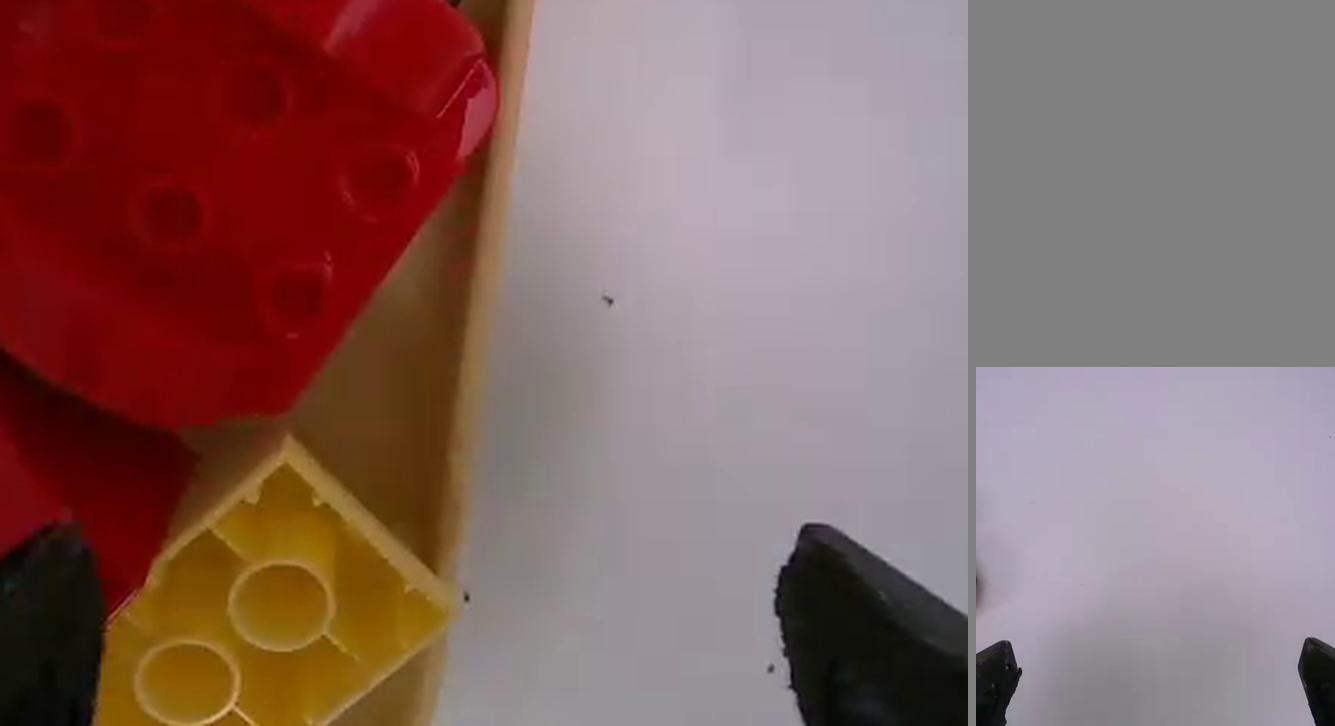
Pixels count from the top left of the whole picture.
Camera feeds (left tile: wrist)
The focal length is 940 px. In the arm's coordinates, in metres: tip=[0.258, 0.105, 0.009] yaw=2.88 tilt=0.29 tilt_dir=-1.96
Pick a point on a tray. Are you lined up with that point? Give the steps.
Tray: at (508, 99)
Spot straight below the gripper: (422, 439)
Error right in the image: about 0.011 m
Error up in the image: about 0.047 m
Image right, in the arm's axes = (cos(yaw), sin(yaw)) = (cos(2.88), sin(2.88)) = (-0.966, 0.259)
Image up, in the arm's axes = (-sin(yaw), cos(yaw)) = (-0.259, -0.966)
Move = error right * image right + error up * image up = 0.011 * (-0.966, 0.259) + 0.047 * (-0.259, -0.966) = (-0.023, -0.043) m
Target = tip + move = (0.258, 0.105) + (-0.023, -0.043) = (0.235, 0.062) m
Distance to move = sqrt((-0.023)^2 + (-0.043)^2) = 0.049 m
Lined up (within 0.02 m)? 0.049 >= 0.02, so no
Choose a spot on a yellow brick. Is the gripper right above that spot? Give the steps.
Yellow brick: at (269, 619)
Spot straight below the gripper: (422, 439)
Error right in the image: about -0.020 m
Error up in the image: about -0.016 m
Image right, in the arm's axes = (cos(yaw), sin(yaw)) = (cos(2.88), sin(2.88)) = (-0.966, 0.259)
Image up, in the arm's axes = (-sin(yaw), cos(yaw)) = (-0.259, -0.966)
Move = error right * image right + error up * image up = -0.020 * (-0.966, 0.259) + (-0.016) * (-0.259, -0.966) = (0.023, 0.010) m
Target = tip + move = (0.258, 0.105) + (0.023, 0.010) = (0.281, 0.115) m
Distance to move = sqrt(0.023^2 + 0.010^2) = 0.025 m
Lined up (within 0.02 m)? 0.025 >= 0.02, so no
